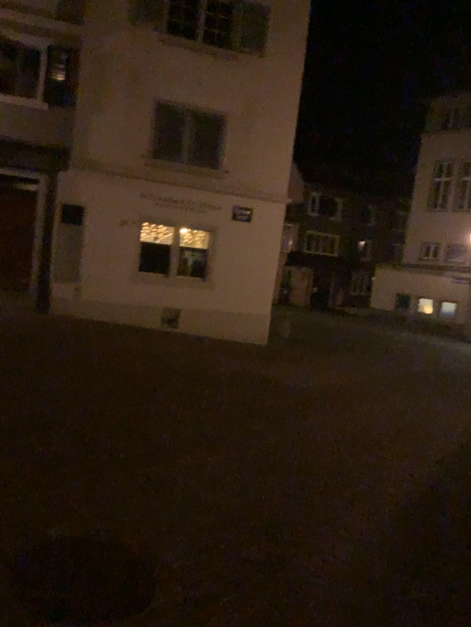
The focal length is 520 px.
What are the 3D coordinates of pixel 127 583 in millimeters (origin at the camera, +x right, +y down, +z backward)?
(-543, 1404, -2662)

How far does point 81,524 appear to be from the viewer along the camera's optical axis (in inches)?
123

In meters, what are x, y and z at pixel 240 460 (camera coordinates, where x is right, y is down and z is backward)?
(0.05, 1.37, -4.68)

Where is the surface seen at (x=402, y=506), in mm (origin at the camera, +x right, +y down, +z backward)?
(1397, 1672, -4371)

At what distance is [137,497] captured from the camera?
360cm

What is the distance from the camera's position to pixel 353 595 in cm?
299

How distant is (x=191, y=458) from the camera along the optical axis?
14.8 feet

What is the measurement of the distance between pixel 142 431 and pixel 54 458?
1.05 meters

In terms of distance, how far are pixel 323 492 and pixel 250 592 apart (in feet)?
5.58

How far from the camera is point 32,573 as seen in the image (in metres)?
2.59

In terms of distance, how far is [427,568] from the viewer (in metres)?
3.41

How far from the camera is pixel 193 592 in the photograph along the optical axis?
106 inches

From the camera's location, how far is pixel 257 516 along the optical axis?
3.69m

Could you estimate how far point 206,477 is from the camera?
4168mm
